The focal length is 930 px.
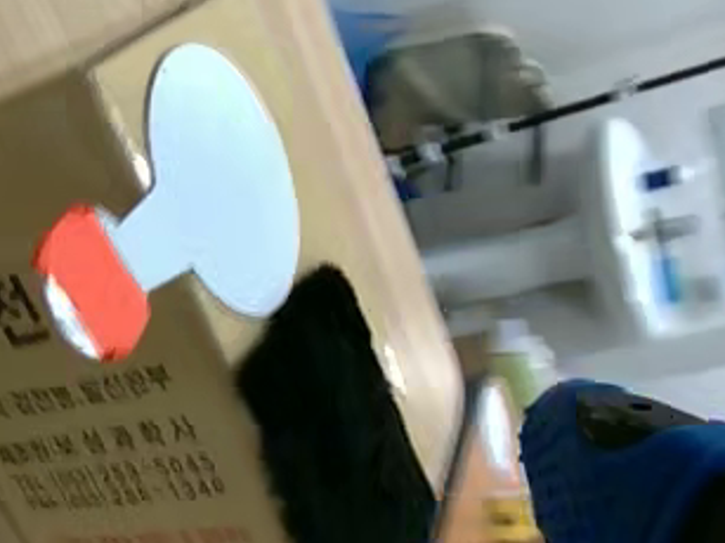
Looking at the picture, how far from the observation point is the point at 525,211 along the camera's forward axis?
8.273 ft

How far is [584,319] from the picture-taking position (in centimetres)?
239.2

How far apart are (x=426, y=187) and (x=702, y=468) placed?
2510mm

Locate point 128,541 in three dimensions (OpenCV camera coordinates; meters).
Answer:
(-0.069, 0.080, 0.261)

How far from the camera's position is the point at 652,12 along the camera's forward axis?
239.0 centimetres

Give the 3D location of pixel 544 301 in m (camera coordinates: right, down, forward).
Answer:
(0.452, 0.080, 2.424)

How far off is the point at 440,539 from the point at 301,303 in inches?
15.87

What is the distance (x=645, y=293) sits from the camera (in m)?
2.279

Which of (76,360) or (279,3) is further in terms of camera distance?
(279,3)

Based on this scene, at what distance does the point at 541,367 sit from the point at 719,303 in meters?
0.509

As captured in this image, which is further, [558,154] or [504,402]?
[558,154]

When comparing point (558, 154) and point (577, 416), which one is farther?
point (558, 154)

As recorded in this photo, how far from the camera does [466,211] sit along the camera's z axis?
2566mm

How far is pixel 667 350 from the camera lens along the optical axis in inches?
90.74

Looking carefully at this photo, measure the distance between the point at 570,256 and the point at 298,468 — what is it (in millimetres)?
2197

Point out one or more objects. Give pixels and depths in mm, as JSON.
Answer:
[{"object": "box", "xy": [5, 388], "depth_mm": 245}]

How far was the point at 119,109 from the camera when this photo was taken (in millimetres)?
203

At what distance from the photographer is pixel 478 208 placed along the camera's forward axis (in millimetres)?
2557
